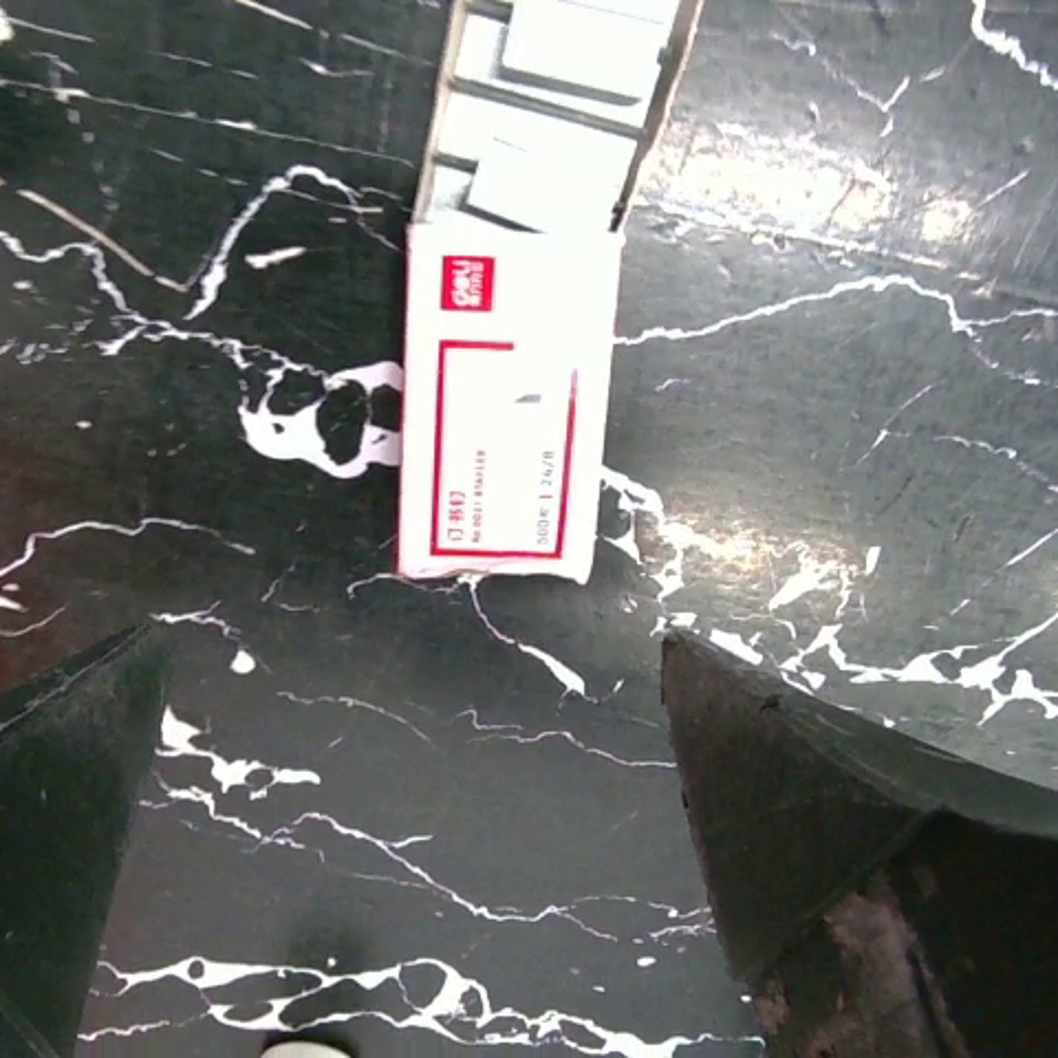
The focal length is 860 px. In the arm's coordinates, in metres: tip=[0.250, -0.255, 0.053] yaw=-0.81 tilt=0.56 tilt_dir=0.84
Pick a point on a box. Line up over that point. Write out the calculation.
Box: at (545, 126)
Spot straight below the gripper: (417, 588)
Error right in the image ≈ 0.022 m
Error up in the image ≈ 0.088 m
Image right, in the arm's axes = (cos(yaw), sin(yaw)) = (cos(-0.81), sin(-0.81)) = (0.689, -0.724)
Image up, in the arm's axes = (-sin(yaw), cos(yaw)) = (0.724, 0.689)
Move = error right * image right + error up * image up = 0.022 * (0.689, -0.724) + 0.088 * (0.724, 0.689) = (0.079, 0.045) m
Goal = tip + move = (0.250, -0.255) + (0.079, 0.045) = (0.329, -0.210) m
Distance to move = sqrt(0.079^2 + 0.045^2) = 0.091 m
Lined up already (within 0.02 m)? 0.091 >= 0.02, so no
